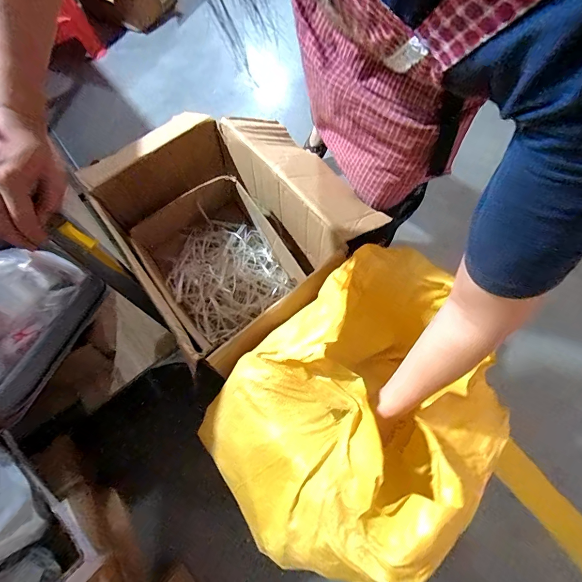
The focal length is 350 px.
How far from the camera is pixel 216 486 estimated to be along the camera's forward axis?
0.996m

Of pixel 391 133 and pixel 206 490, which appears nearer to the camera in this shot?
pixel 391 133

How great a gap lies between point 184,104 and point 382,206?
1.251 meters

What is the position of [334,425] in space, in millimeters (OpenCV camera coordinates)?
(60, 188, 491)

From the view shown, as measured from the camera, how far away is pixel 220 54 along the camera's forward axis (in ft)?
5.362

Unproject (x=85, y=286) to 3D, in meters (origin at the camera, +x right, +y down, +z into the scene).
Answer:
(-0.477, -0.011, 0.815)

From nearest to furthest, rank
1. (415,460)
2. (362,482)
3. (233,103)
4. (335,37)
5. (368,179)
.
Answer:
(362,482), (335,37), (415,460), (368,179), (233,103)

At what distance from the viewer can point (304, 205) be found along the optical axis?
0.660 metres

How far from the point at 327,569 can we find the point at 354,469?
117 mm

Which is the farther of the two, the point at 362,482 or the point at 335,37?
the point at 335,37

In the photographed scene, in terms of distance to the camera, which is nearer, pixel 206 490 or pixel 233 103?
pixel 206 490

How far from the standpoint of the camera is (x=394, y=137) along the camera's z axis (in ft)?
1.949

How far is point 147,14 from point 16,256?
1528 mm

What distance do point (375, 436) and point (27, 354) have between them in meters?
0.735

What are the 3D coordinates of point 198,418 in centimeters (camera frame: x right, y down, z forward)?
(-27.6, 37.9, 104.8)

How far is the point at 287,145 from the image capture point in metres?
0.794

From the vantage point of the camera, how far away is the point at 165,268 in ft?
2.745

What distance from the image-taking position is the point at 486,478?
19.53 inches

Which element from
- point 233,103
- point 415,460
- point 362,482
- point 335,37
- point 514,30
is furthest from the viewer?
point 233,103

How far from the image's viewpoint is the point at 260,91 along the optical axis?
1650mm

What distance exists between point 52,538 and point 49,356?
14.23 inches

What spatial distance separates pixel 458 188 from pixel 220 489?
1.251m

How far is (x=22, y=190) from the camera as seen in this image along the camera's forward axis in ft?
1.210
